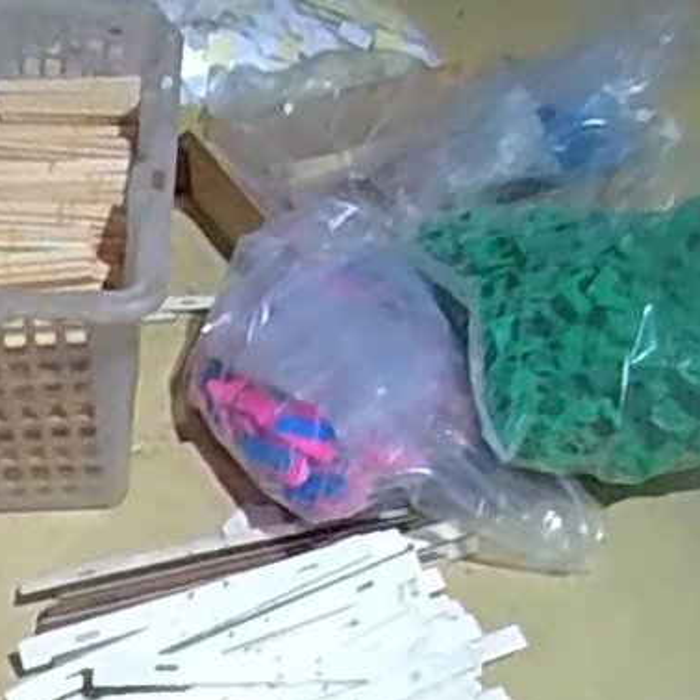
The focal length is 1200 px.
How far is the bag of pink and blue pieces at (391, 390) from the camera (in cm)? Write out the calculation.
Opposite edges: (294, 210), (561, 573)
Real size ≈ 26.5 cm
Size in the image = √((561 − 294)² + (573 − 210)²) = 451 px
Depth = focal length × real size / size in the image = 1200 × 26.5 / 451 = 70.5 cm
